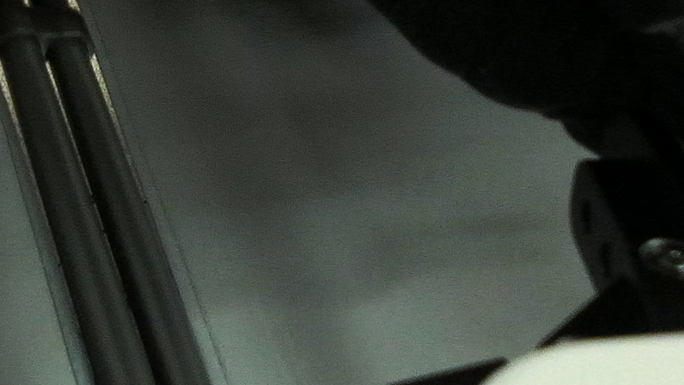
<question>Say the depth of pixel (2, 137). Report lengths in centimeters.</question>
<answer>37.0 cm</answer>
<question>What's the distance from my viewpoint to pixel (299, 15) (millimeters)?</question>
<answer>486 mm</answer>
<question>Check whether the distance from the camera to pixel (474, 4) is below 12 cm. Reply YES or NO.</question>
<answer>NO</answer>
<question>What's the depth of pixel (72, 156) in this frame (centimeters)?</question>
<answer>37.8 cm</answer>
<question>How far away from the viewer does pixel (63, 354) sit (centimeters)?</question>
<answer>32.1 cm</answer>
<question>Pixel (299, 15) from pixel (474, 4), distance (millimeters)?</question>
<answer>344 mm</answer>
